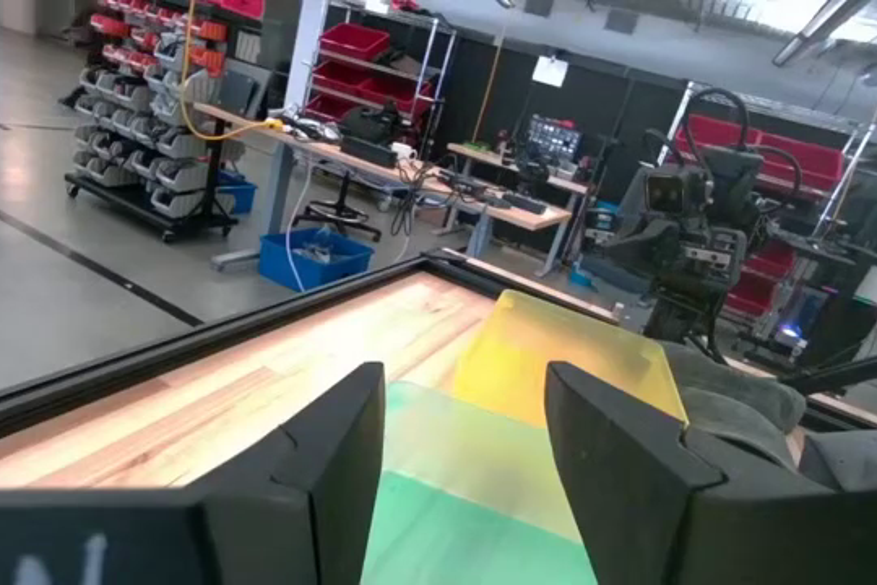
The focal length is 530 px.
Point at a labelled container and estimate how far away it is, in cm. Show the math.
Pixel: (356, 41)
Endpoints: (325, 34), (385, 49)
Apparent size = sqrt((385 - 325)**2 + (49 - 34)**2) = 62 px
True size ~ 62.6 cm
Depth = focal length * true size / apparent size = 530 * 62.6 / 62 = 535.1 cm
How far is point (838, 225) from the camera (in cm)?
357.2
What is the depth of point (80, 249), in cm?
260.6
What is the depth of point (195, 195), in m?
3.107
